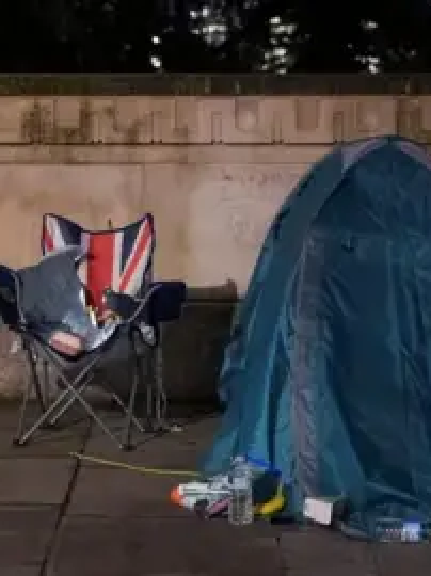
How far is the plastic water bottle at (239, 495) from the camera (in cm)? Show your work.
Opposite edges: (240, 456), (239, 525)
Real size: about 29.5 cm
Size in pixels = sqrt((240 - 239)^2 + (525 - 456)^2) = 69 px
Focal length: about 1480 px
Distance from the camera = focal length * real size / size in pixels = 1480 * 29.5 / 69 = 632.8 cm
